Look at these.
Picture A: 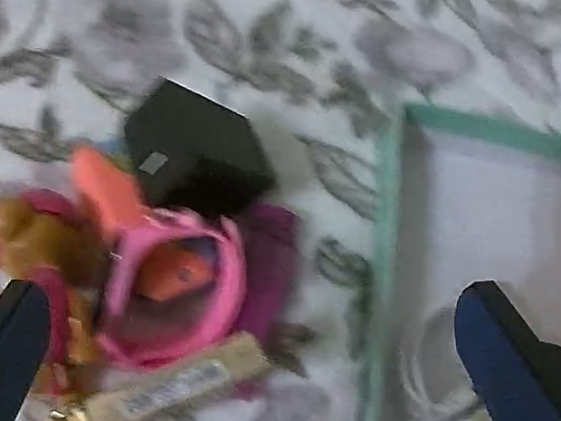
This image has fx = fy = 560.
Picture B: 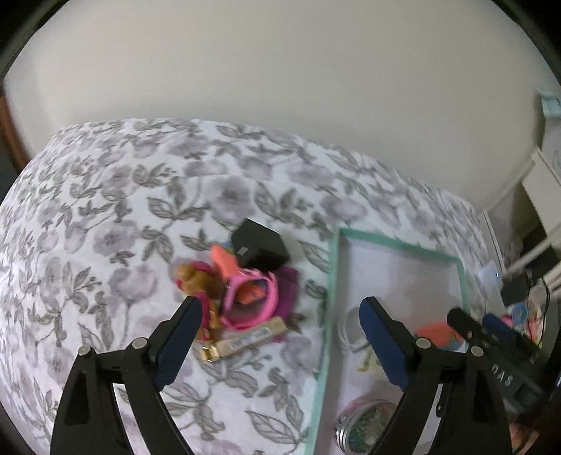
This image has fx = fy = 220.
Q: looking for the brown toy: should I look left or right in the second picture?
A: left
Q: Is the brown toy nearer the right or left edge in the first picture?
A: left
